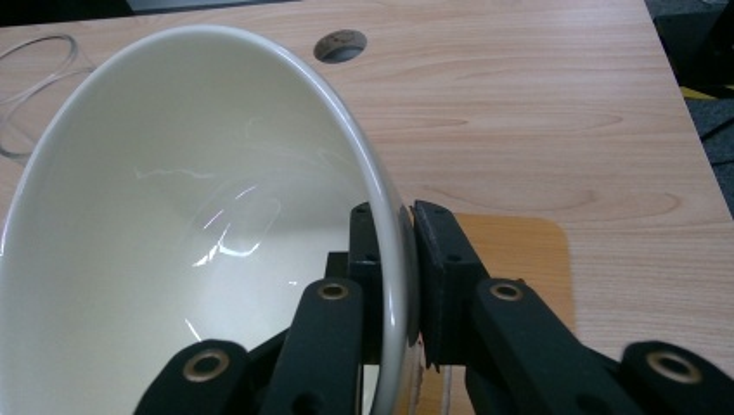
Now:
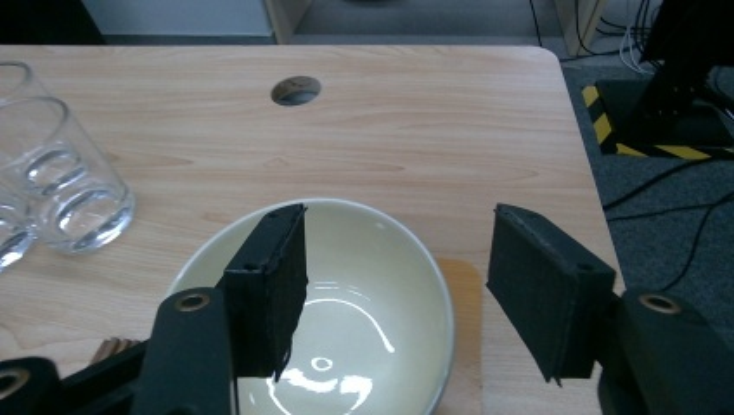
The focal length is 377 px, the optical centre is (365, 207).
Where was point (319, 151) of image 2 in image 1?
[372, 109]
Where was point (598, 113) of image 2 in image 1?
hidden
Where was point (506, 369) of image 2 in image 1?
[604, 334]
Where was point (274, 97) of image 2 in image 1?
[317, 55]
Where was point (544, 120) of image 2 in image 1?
[625, 57]
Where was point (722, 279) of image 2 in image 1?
out of view
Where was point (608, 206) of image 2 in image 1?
hidden
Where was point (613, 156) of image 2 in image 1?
hidden
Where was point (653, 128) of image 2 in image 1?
[724, 66]
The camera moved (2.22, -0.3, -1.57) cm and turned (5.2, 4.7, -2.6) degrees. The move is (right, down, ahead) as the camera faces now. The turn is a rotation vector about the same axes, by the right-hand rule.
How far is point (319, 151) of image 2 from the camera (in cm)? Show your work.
Match in image 1: (372, 109)
Lens distortion: small
With the camera's turn undone = (372, 109) rotated by (-5.2, -4.7, 2.6) degrees = (345, 144)
Disparity in x = 345 − 319 = 26 px
Pixels from centre = 345 − 365 = -20 px
Depth = (focal length × move right − pixels from centre × move ahead) / disparity = (377 × 2.22 − (-20) × (-1.57)) / 26 = (836.94 − 31.4) / 26 = 805.54 / 26 = 31.0 cm
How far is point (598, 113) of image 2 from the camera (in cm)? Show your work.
Match in image 1: hidden, so can't triangulate
Depth ≈ 118.9 cm
